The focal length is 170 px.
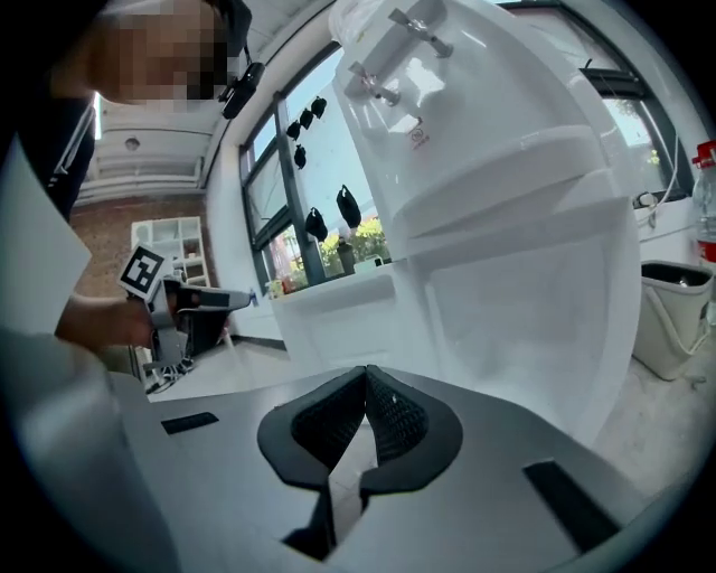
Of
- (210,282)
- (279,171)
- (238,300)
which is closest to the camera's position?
(238,300)

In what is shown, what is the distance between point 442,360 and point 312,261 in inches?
44.28

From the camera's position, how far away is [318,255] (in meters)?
1.243

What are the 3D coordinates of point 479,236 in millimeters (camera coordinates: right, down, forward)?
(114, -51, 149)

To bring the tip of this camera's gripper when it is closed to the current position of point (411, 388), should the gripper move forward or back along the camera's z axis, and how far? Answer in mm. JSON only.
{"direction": "back", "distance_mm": 28}

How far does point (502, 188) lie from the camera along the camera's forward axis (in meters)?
0.104

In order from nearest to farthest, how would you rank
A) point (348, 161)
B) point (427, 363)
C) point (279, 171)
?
point (427, 363), point (348, 161), point (279, 171)

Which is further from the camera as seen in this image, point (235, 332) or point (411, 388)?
point (235, 332)

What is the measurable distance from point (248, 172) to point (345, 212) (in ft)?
5.295

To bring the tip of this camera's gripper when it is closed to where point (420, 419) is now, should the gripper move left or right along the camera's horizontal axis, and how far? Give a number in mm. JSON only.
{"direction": "right", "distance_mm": 31}

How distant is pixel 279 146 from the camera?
3.691ft

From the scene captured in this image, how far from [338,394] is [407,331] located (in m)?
0.226

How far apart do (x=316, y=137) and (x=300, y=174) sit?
1.029ft

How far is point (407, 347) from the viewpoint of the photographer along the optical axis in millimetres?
294

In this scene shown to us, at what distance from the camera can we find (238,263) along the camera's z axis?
1.567m

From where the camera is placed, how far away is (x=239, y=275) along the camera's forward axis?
1.560 m

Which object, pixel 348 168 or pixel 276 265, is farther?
pixel 276 265

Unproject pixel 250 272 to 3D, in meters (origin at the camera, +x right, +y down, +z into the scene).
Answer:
(-1.281, -0.157, 1.651)

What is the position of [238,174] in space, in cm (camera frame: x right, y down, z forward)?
(-161.3, -142.8, 161.0)

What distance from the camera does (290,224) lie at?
132.8 cm

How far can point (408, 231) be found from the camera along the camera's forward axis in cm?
20.3

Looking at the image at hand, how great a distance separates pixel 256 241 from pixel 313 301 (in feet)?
5.915

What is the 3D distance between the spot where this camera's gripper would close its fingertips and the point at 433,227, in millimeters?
159

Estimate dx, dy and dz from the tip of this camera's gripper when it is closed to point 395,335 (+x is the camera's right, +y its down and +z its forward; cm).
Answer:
(6.0, 3.5, 19.4)

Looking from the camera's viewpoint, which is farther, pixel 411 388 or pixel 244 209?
pixel 244 209

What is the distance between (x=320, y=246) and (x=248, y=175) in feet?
4.817

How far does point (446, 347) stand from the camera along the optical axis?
245 millimetres
